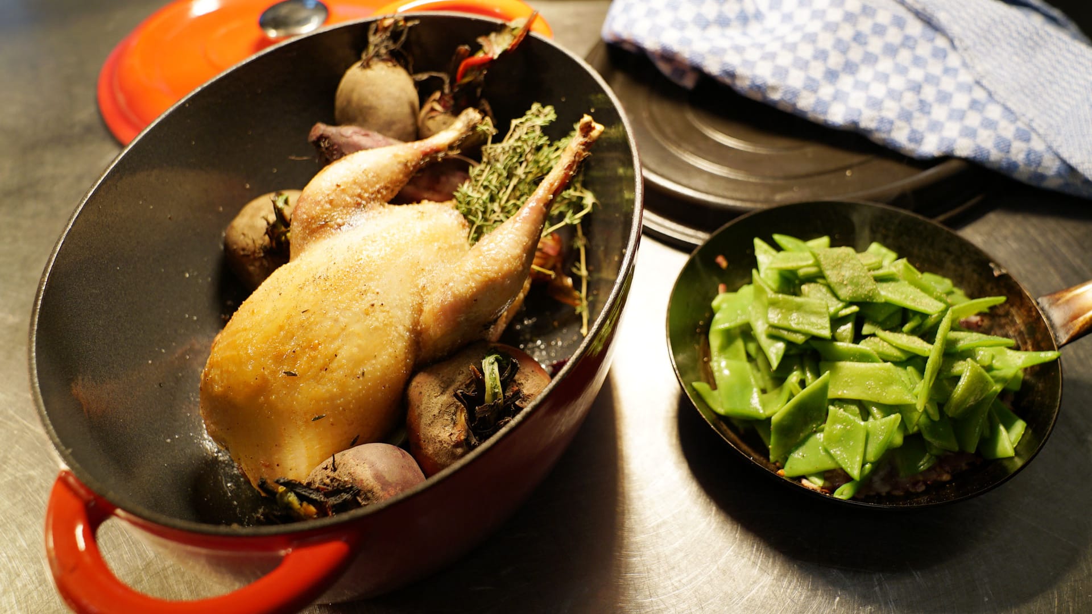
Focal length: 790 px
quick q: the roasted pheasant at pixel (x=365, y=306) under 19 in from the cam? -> Yes
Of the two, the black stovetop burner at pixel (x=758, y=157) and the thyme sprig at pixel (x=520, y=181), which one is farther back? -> The black stovetop burner
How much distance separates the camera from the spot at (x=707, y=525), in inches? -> 15.3 in
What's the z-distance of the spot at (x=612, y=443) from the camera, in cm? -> 41.7 cm
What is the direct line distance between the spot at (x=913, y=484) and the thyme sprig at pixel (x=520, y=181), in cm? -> 24.5 cm
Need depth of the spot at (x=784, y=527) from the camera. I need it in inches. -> 15.1 in
